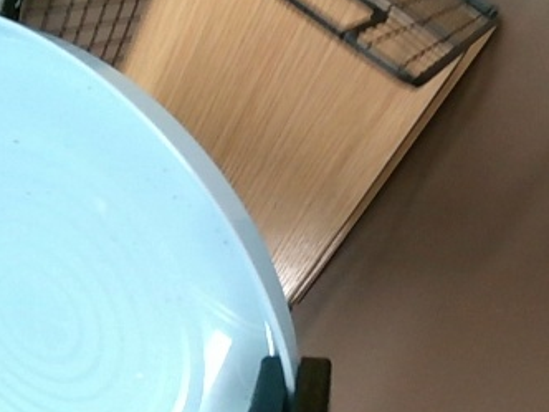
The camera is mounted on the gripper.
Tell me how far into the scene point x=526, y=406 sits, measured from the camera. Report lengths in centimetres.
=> 51.6 centimetres
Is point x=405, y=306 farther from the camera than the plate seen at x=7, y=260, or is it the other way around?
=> point x=405, y=306
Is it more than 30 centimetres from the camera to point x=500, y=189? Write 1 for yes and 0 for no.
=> 1
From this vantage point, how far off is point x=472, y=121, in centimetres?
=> 45.0 centimetres
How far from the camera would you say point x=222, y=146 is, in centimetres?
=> 35.4 centimetres
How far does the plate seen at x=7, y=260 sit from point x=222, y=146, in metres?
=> 0.171 metres
